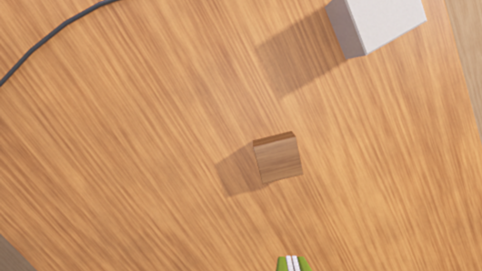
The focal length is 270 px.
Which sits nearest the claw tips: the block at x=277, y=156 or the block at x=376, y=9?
The block at x=277, y=156
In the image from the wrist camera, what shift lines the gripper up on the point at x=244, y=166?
Left 3.2 centimetres, up 0.0 centimetres
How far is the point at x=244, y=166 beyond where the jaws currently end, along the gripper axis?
17.5 centimetres
